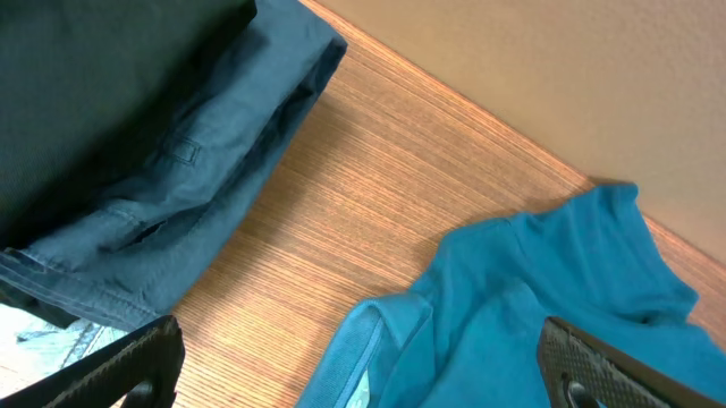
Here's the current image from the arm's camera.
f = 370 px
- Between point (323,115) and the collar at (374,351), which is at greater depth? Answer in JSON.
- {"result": "point (323,115)"}
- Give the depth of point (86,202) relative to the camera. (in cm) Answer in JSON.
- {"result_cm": 19}
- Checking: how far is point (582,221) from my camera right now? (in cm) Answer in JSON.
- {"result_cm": 40}
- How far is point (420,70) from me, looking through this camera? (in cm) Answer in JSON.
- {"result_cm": 40}
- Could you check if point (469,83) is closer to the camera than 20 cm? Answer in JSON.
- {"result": false}
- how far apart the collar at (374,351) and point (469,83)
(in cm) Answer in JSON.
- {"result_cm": 28}
